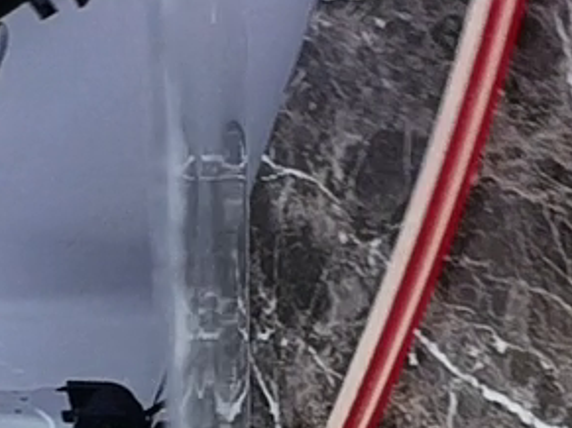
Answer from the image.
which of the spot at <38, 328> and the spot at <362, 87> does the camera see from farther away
the spot at <38, 328>
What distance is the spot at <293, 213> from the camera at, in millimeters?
approximately 562mm
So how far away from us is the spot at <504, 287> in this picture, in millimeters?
approximately 331mm
